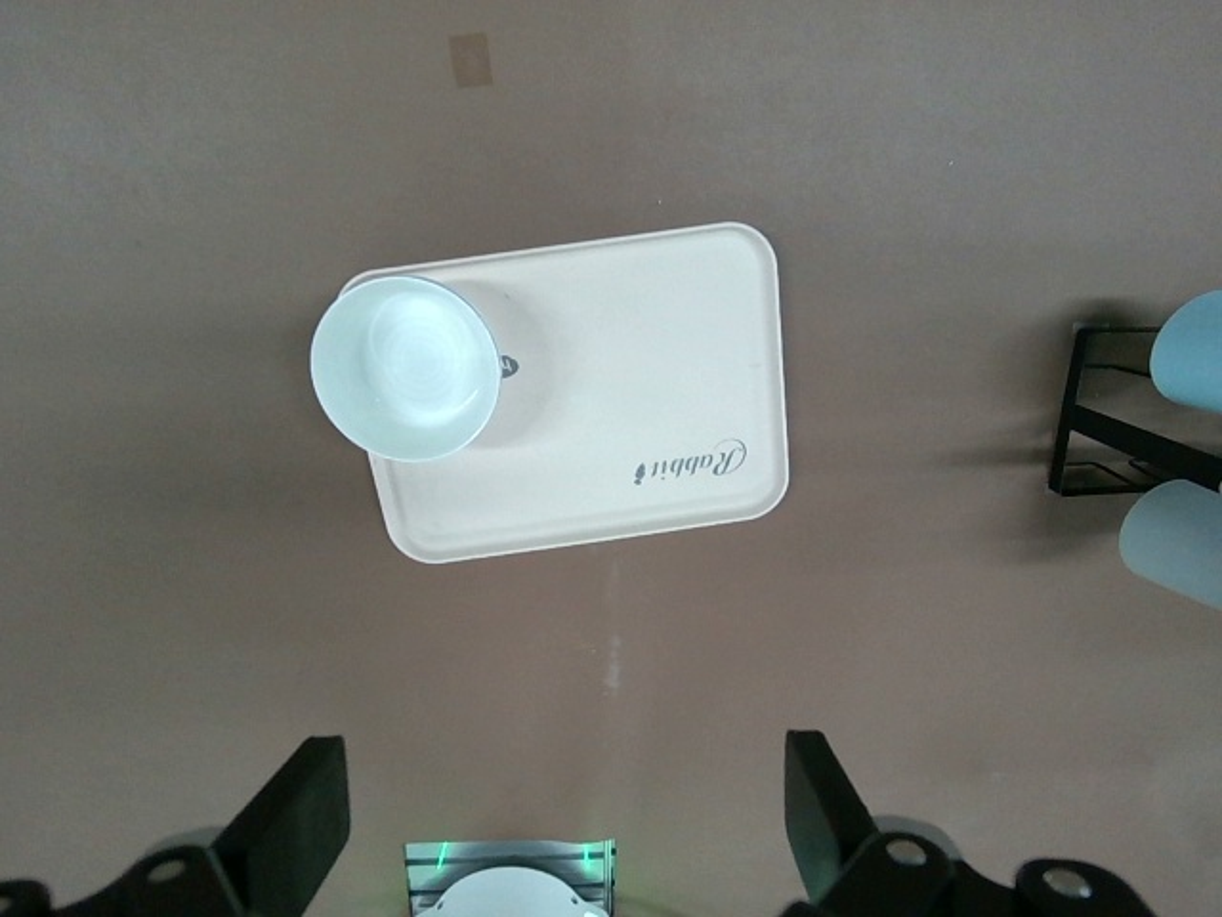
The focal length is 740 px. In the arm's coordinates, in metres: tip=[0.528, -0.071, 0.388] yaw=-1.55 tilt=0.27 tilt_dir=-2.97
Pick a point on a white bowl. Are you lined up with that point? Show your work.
White bowl: at (405, 362)
Where the gripper would land: (578, 364)
Offset right in the image ≈ -0.119 m
Offset up in the image ≈ 0.009 m
Image right, in the arm's axes = (cos(yaw), sin(yaw)) = (cos(-1.55), sin(-1.55)) = (0.021, -1.000)
Image up, in the arm's axes = (-sin(yaw), cos(yaw)) = (1.000, 0.021)
Move = offset right × image right + offset up × image up = -0.119 × (0.021, -1.000) + 0.009 × (1.000, 0.021) = (0.007, 0.119) m
Target = tip + move = (0.528, -0.071) + (0.007, 0.119) = (0.535, 0.048) m
Length of the move = √(0.007² + 0.119²) = 0.119 m
Lined up (within 0.02 m)? 0.119 ≥ 0.02, so no
